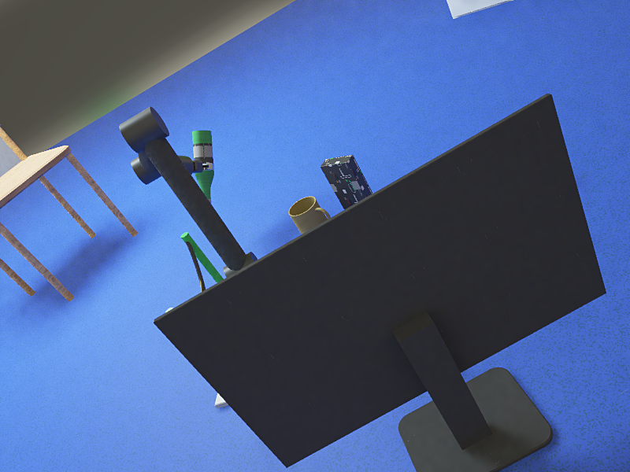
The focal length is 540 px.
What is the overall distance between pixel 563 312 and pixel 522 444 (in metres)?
0.21

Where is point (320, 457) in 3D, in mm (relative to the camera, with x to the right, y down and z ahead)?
(11, 410, 995)

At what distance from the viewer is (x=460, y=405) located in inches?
32.07

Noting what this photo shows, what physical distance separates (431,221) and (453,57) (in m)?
1.71

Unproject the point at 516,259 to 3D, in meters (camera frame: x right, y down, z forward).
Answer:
(0.278, 0.033, 0.742)

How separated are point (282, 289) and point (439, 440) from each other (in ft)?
1.40

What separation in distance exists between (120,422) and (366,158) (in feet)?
3.65

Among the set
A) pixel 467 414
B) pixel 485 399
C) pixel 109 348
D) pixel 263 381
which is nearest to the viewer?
pixel 263 381

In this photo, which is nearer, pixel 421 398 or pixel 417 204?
pixel 417 204

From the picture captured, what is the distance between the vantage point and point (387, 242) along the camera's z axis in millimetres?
685

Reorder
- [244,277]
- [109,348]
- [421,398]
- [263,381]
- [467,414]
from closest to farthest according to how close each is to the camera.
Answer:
[244,277]
[263,381]
[467,414]
[421,398]
[109,348]

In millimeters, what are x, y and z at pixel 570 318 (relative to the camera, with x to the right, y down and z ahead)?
(461, 148, 971)

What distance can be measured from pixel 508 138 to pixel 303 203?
1.02 metres

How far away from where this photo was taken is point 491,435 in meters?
0.86

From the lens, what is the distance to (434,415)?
0.94 m

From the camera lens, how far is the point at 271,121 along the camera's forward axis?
2.66m

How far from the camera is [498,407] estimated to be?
893 millimetres

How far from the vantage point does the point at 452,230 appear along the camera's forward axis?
697 mm

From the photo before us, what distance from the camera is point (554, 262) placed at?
2.486 ft

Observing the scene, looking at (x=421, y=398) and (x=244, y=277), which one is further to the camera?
(x=421, y=398)

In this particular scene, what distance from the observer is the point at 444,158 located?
0.65 metres

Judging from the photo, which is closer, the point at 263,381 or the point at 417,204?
the point at 417,204

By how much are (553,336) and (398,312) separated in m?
0.39
